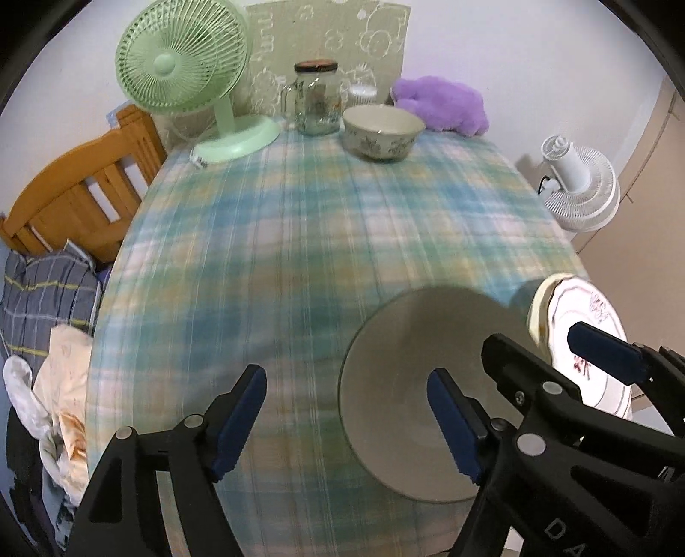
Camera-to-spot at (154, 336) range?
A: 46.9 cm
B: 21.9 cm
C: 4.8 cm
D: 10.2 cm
B
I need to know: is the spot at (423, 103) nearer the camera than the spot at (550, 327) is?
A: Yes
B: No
B
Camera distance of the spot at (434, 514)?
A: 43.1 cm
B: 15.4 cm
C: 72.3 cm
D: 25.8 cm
B
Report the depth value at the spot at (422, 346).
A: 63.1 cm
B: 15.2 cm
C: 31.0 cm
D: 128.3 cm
B
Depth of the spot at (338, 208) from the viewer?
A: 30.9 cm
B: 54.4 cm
A
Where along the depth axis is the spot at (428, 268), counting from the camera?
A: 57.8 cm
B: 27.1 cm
B
